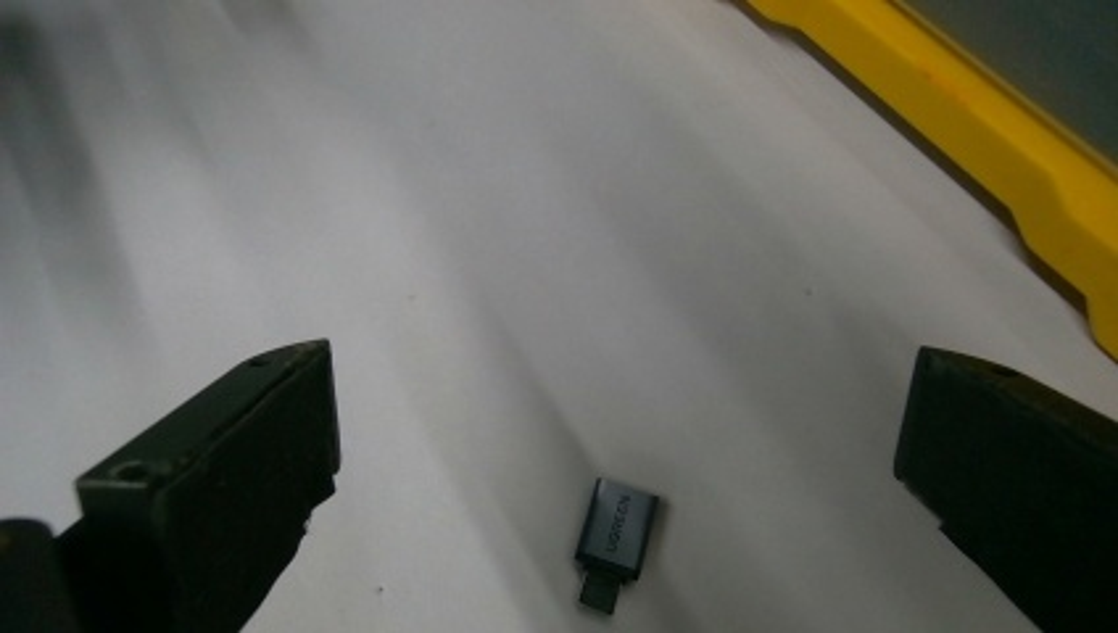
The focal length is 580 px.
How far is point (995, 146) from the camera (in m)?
0.134
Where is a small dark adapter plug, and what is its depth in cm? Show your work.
Location: (623, 507)
Edges: (582, 540), (643, 557)
Size in the image = √((643 − 582)² + (557 − 540)²) = 63 px
Physical size ≈ 1.3 cm
Distance from the camera = focal length × physical size / size in the image = 580 × 1.3 / 63 = 12.0 cm
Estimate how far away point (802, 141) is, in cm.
16.4
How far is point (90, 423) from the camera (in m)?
0.157
